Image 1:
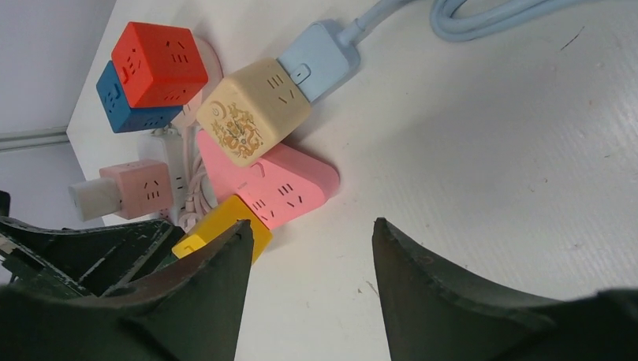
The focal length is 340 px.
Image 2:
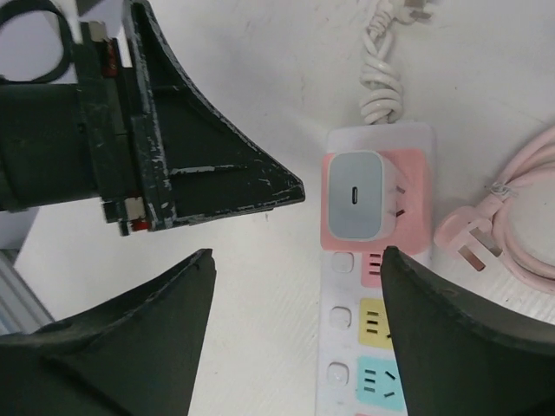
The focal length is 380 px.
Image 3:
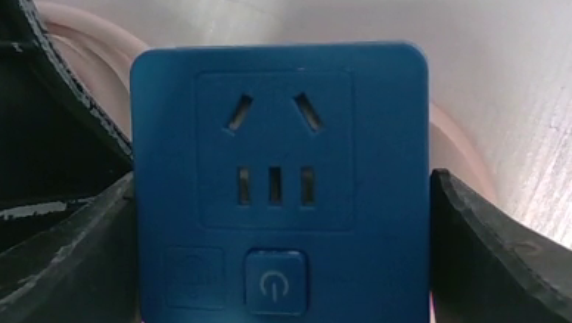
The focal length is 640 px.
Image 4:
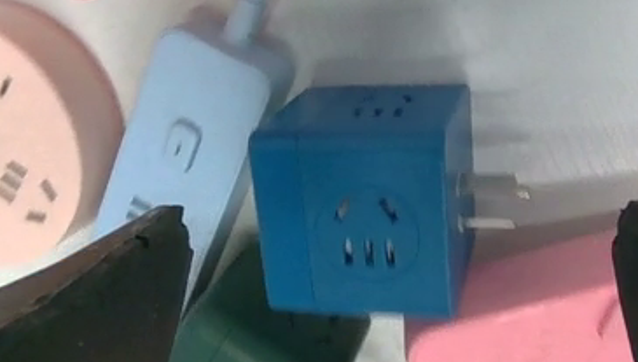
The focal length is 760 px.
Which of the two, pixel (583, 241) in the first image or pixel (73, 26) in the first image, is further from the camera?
Pixel (73, 26) in the first image, I'd say.

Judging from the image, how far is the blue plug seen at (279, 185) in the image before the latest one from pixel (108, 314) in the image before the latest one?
Estimated: 3.7 cm.

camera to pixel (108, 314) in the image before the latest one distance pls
About 10.9 cm from the camera.

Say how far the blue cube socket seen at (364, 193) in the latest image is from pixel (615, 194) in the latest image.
Straight line: 10.1 cm.

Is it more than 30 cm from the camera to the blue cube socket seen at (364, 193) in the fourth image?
No

